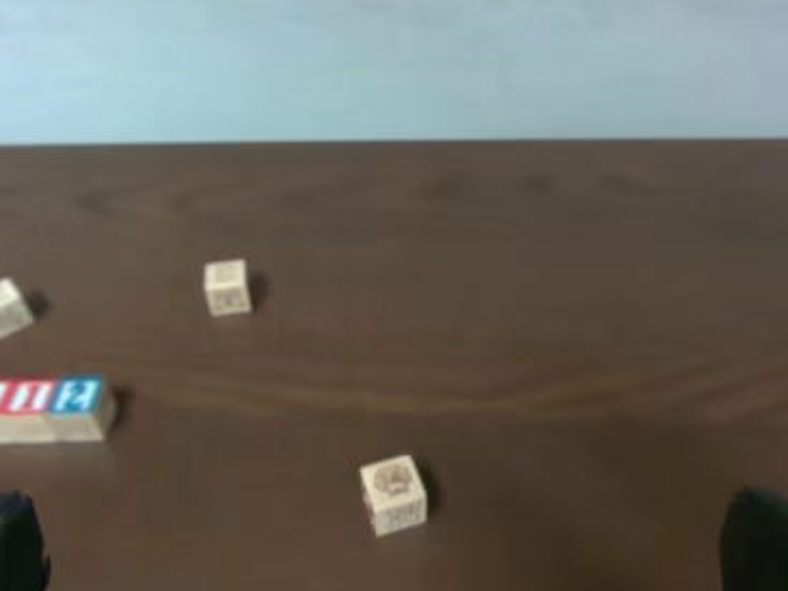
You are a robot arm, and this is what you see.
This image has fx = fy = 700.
Question: Suppose a bug flipped the camera feed horizontally. Would the block at pixel <1, 305> then show up to the right or left of the white cube at pixel <394, 492>?
Answer: right

Question: Which of the white cube at pixel <394, 492> or the block at pixel <1, 305> survives longer if the picture is cropped downward from its top?
Answer: the white cube

